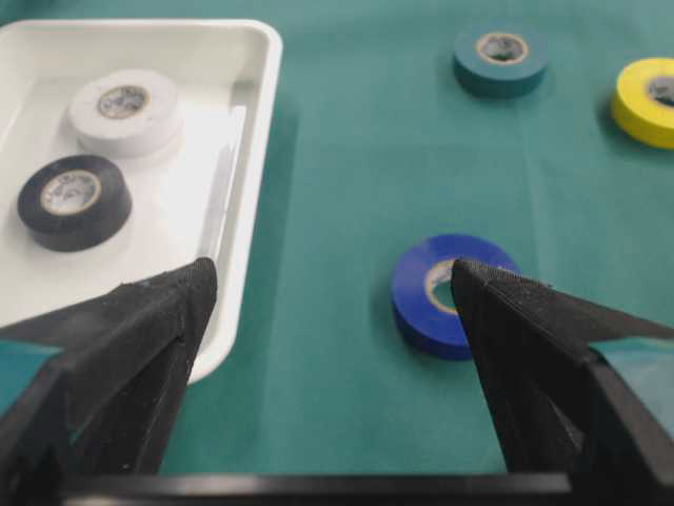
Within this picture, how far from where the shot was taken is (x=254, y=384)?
37.2 centimetres

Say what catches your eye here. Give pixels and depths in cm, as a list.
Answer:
- blue tape (422,305): 37.6 cm

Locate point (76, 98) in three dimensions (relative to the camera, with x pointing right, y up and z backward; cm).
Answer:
(-18.2, 10.9, -48.6)

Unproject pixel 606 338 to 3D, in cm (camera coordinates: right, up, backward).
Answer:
(4.3, -1.4, -10.3)

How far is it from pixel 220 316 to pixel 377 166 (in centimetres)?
17.1

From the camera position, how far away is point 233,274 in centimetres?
36.5

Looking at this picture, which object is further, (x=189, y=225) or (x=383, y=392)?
(x=189, y=225)

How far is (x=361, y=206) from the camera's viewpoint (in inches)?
17.50

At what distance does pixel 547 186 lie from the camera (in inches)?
17.62

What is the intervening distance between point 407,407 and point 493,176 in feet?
0.58

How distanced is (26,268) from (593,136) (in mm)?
393

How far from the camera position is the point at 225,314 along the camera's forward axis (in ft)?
1.15

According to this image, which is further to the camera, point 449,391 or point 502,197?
point 502,197

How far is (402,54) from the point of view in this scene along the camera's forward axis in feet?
1.75

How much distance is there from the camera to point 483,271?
147 millimetres

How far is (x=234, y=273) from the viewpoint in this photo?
0.37m

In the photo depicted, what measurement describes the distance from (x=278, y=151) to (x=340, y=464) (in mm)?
228

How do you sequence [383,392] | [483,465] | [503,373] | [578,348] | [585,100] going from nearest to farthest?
[578,348] → [503,373] → [483,465] → [383,392] → [585,100]
